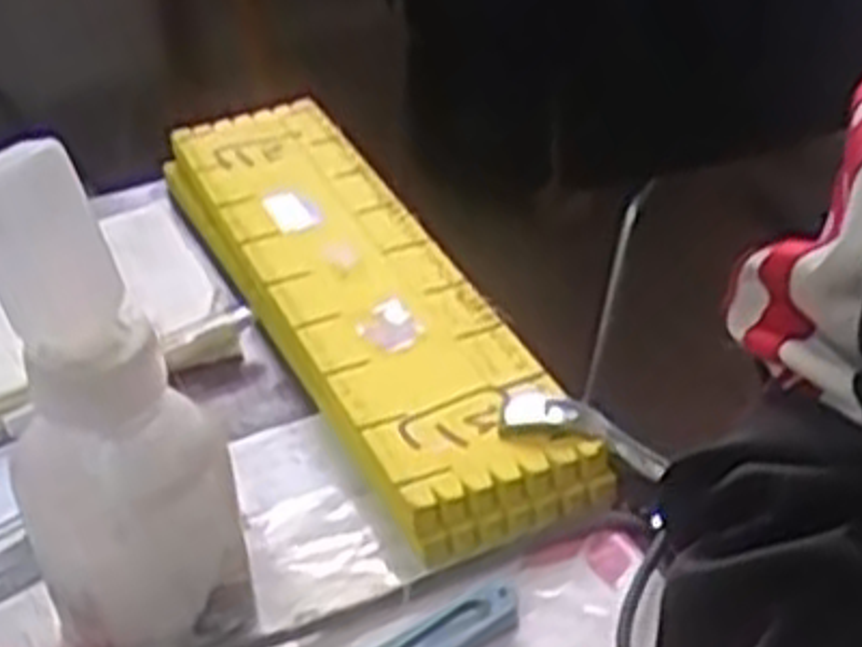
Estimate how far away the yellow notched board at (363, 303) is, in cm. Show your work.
Edges: (245, 115), (530, 533)
Actual span ~ 22.7 cm
Apparent span = sqrt((530 - 245)**2 + (533 - 115)**2) = 506 px
Focal length ~ 1400 px
Depth = focal length * actual span / apparent span = 1400 * 22.7 / 506 = 62.8 cm
